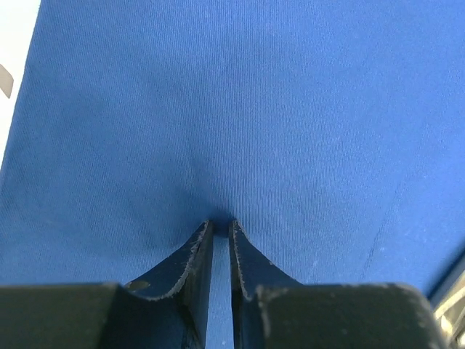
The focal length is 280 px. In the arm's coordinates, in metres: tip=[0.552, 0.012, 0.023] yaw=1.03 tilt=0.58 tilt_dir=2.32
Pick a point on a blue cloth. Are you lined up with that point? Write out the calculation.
Blue cloth: pixel (306, 120)
Spot straight below the gripper: (221, 222)
Error right in the picture ≈ 0.043 m
Error up in the picture ≈ 0.053 m
Picture right, in the arm's axes = (cos(yaw), sin(yaw)) = (cos(1.03), sin(1.03)) = (0.515, 0.857)
Picture up, in the arm's axes = (-sin(yaw), cos(yaw)) = (-0.857, 0.515)
Move = error right · picture right + error up · picture up = 0.043 · (0.515, 0.857) + 0.053 · (-0.857, 0.515) = (-0.023, 0.064) m
Goal = tip + move = (0.552, 0.012) + (-0.023, 0.064) = (0.529, 0.076) m
Length of the move = √((-0.023)² + 0.064²) = 0.068 m
Lined up (within 0.02 m)? 0.068 ≥ 0.02, so no
